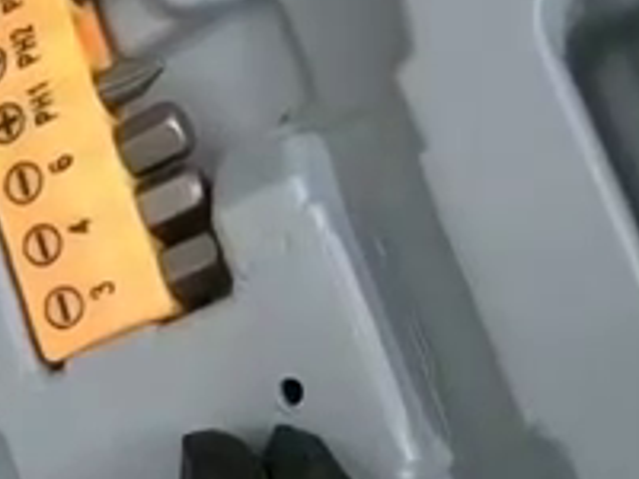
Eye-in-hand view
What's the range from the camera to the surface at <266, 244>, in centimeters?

10.0

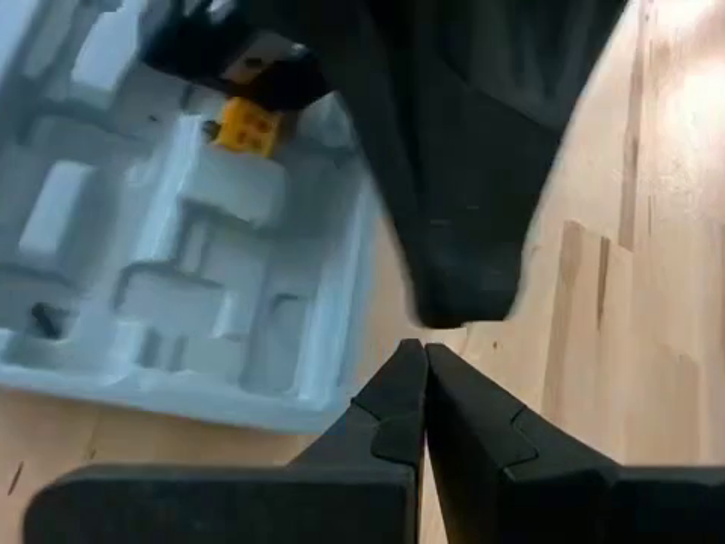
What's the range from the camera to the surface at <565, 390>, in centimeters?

19.5

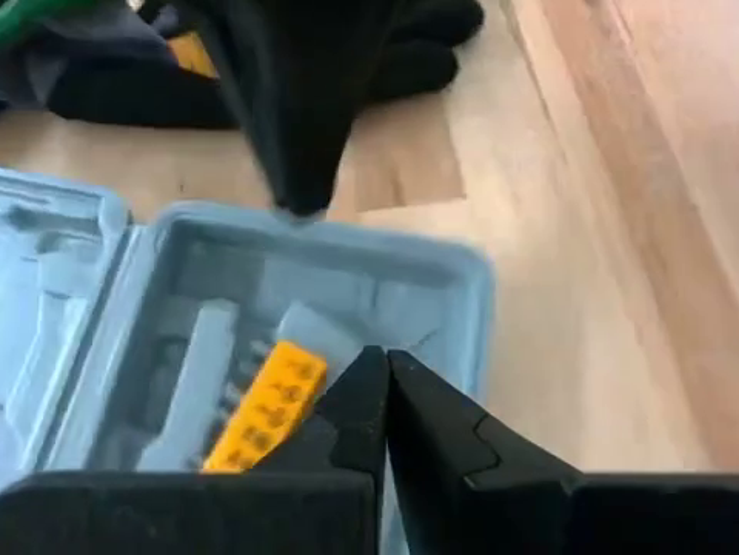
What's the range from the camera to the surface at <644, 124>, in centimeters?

21.9

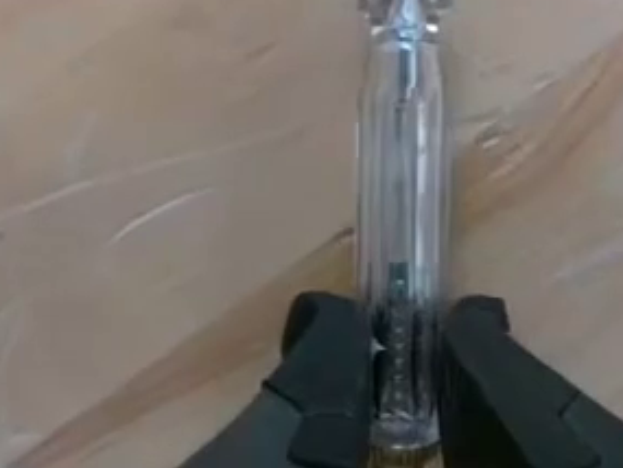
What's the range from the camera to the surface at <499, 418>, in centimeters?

7.0

